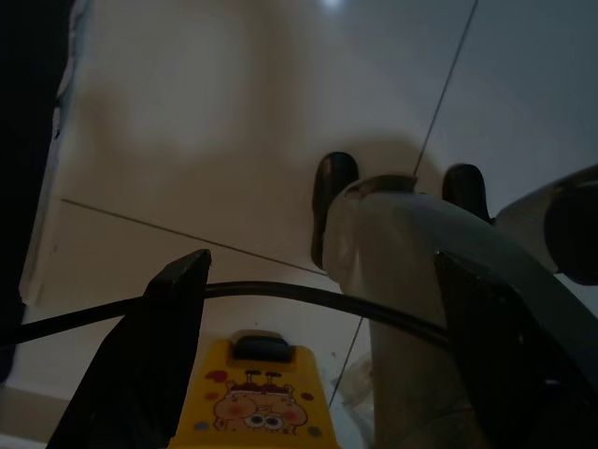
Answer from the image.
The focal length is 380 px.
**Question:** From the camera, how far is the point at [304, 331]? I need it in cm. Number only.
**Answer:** 64.0

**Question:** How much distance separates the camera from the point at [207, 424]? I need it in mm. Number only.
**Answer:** 414

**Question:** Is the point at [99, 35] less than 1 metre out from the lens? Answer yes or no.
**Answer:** yes

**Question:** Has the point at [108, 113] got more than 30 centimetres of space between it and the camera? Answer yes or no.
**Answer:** yes

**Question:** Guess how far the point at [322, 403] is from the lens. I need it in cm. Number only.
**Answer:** 49.4

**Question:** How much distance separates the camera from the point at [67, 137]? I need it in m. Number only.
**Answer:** 0.538

